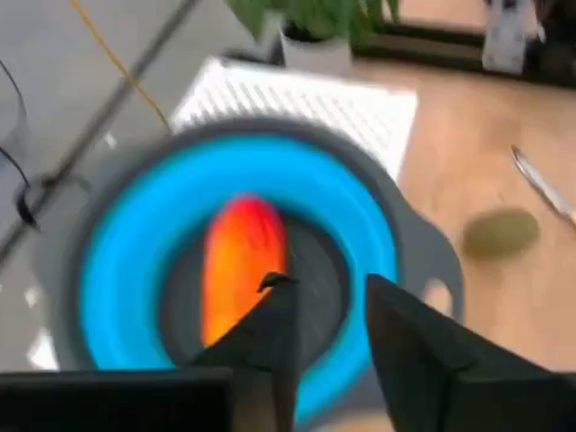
Suppose the brownish-green oval fruit at <502, 232> leans over sideways onto the long red-orange-yellow fruit at <246, 232>. Which side of the brownish-green oval fruit at <502, 232> should be propped, right or left, camera's view? -> Left
Is the sign of range_to(the long red-orange-yellow fruit at <246, 232>) minus range_to(the brownish-green oval fruit at <502, 232>) positive or negative? -> Negative
For a person standing where the camera is and facing the same way, which hand, left or right, is farther from the brownish-green oval fruit at <502, 232>? -> Left
